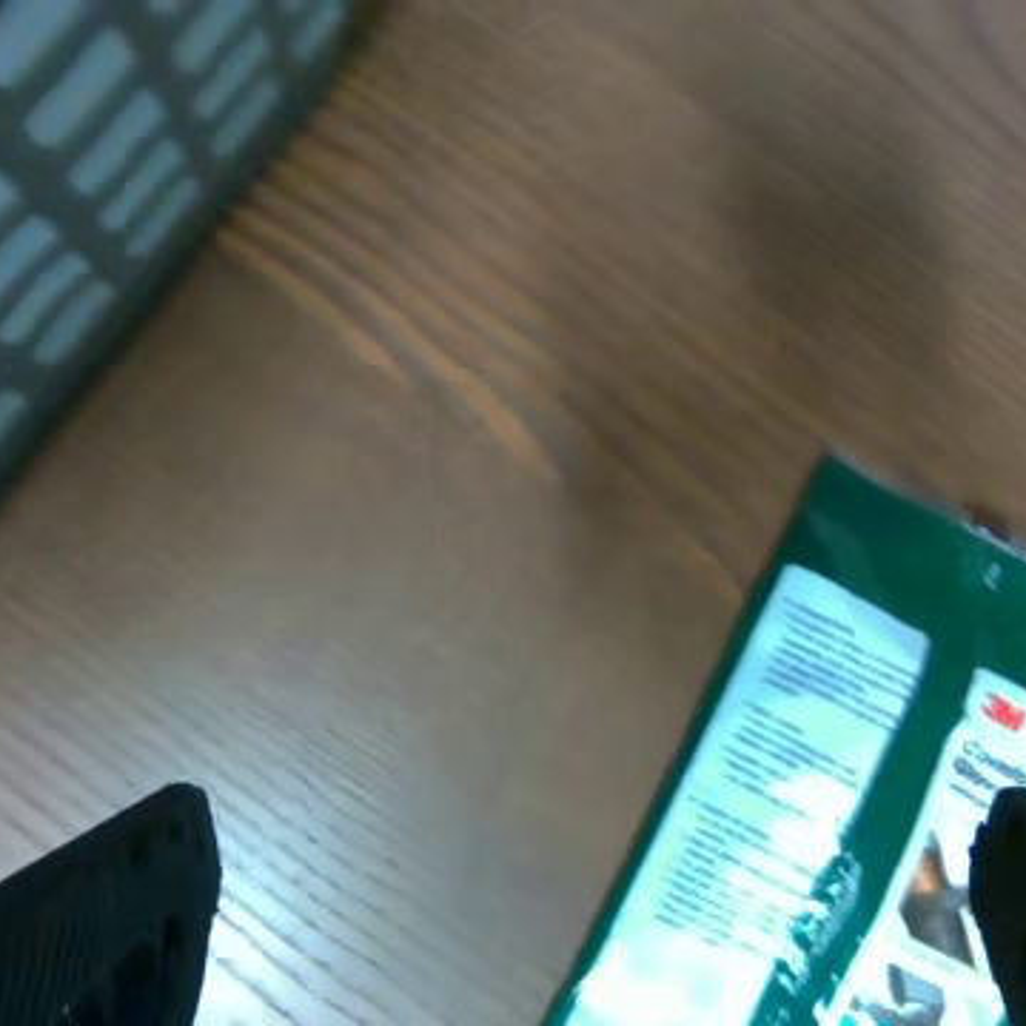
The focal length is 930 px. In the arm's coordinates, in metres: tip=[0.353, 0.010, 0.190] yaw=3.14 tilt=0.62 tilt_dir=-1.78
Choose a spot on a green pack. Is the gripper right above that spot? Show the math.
Green pack: at (921, 770)
Spot straight below the gripper: (491, 716)
Offset right in the image ≈ 0.134 m
Offset up in the image ≈ -0.017 m
Image right, in the arm's axes = (cos(yaw), sin(yaw)) = (cos(3.14), sin(3.14)) = (-1.000, 0.002)
Image up, in the arm's axes = (-sin(yaw), cos(yaw)) = (-0.002, -1.000)
Move = offset right * image right + offset up * image up = 0.134 * (-1.000, 0.002) + (-0.017) * (-0.002, -1.000) = (-0.134, 0.017) m
Target = tip + move = (0.353, 0.010) + (-0.134, 0.017) = (0.219, 0.027) m
Distance to move = sqrt((-0.134)^2 + 0.017^2) = 0.135 m
Lined up (within 0.02 m)? 0.135 >= 0.02, so no
